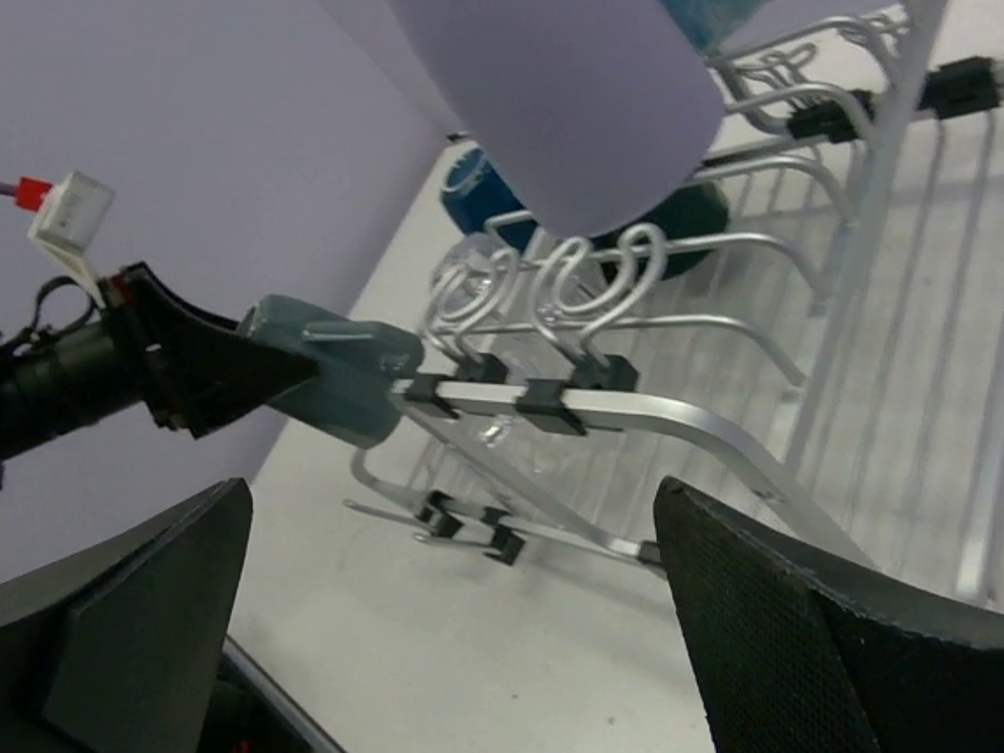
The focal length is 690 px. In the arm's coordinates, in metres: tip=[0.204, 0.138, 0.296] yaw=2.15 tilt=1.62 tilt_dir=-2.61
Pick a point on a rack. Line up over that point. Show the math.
Rack: at (815, 374)
Going straight down, the gripper lands at: (889, 747)
Offset right in the picture: about 0.062 m (measured parallel to the ground, though from here the point appears left of the landing spot)
Offset up in the picture: about 0.044 m
Picture right, in the arm's axes = (cos(yaw), sin(yaw)) = (cos(2.15), sin(2.15)) = (-0.547, 0.837)
Picture up, in the arm's axes = (-sin(yaw), cos(yaw)) = (-0.837, -0.547)
Move = offset right * picture right + offset up * picture up = 0.062 * (-0.547, 0.837) + 0.044 * (-0.837, -0.547) = (-0.071, 0.028) m
New position = tip + move = (0.204, 0.138) + (-0.071, 0.028) = (0.133, 0.166) m
Length of the move = sqrt((-0.071)^2 + 0.028^2) = 0.076 m
Lined up already (within 0.02 m)? 0.076 >= 0.02, so no
